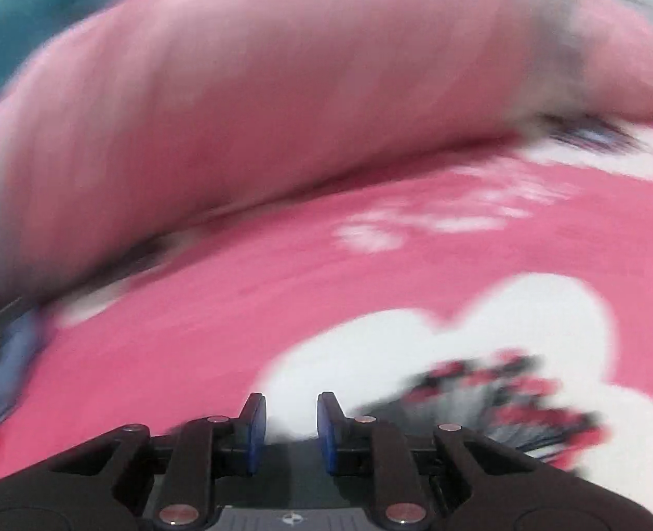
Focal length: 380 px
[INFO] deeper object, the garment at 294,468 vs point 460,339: Point 460,339
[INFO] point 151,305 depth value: 29.9 cm
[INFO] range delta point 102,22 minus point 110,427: 5.8 cm
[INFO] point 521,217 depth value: 24.4 cm
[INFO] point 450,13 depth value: 26.1 cm
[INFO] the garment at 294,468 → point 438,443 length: 7.9 cm
